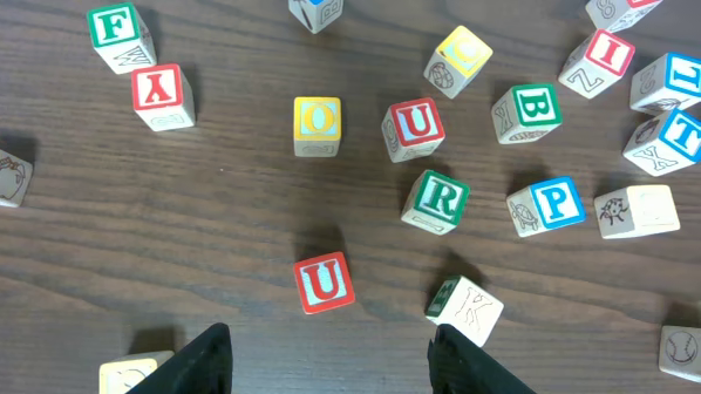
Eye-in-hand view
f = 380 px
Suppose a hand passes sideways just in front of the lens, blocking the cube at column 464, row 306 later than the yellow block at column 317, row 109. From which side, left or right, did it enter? left
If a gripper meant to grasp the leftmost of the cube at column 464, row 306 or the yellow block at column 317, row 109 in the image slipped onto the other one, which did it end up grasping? the cube
